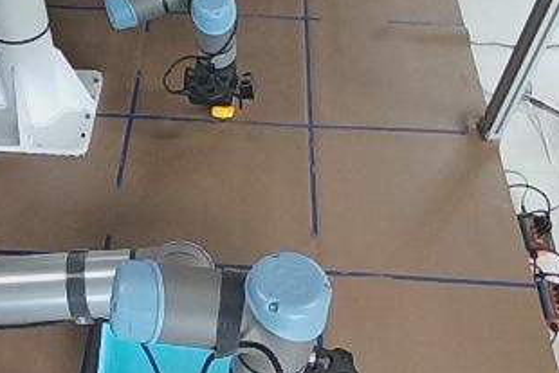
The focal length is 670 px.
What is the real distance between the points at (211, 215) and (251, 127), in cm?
27.0
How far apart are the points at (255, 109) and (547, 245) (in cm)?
68.0
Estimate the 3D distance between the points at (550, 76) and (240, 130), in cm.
89.0
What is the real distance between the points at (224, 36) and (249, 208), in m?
0.326
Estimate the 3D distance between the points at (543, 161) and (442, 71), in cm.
31.6
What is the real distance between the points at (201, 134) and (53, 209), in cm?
37.0
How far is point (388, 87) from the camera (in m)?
1.543
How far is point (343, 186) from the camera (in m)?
1.364
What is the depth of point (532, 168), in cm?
154.0
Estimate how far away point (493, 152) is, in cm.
141.6
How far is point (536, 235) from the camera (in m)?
1.380
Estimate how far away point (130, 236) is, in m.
1.280
